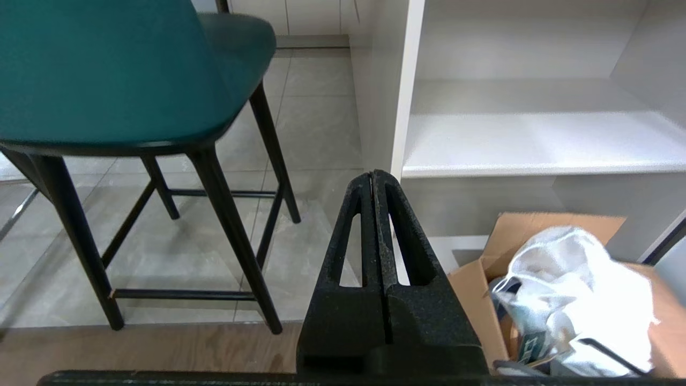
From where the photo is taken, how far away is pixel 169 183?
4.239 ft

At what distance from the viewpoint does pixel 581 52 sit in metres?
0.767

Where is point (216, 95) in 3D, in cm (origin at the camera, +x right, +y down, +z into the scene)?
(-17.5, -13.3, 46.6)

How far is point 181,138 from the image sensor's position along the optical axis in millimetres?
471

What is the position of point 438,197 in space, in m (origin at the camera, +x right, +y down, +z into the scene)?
(0.286, 0.009, 1.057)

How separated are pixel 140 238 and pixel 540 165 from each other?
1126 millimetres

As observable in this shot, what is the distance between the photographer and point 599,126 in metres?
0.657

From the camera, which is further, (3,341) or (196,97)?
(3,341)

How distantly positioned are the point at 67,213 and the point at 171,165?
0.798 meters

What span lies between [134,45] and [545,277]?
713 millimetres

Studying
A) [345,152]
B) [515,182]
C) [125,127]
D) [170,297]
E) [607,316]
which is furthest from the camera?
[345,152]

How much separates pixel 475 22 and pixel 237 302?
882mm

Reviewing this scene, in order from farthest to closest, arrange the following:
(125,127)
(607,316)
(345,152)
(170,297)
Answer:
(345,152), (170,297), (607,316), (125,127)

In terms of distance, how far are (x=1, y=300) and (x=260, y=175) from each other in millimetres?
814

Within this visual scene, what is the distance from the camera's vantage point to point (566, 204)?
0.984m

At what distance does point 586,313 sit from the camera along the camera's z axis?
0.592 meters

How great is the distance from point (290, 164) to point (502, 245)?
889mm

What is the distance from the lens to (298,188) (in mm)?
1255

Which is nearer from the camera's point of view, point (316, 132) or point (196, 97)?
point (196, 97)

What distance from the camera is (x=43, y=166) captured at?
1.826 ft

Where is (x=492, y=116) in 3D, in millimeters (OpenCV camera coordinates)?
(295, -157, 691)

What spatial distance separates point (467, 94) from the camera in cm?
76.3

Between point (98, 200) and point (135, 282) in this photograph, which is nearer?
point (135, 282)
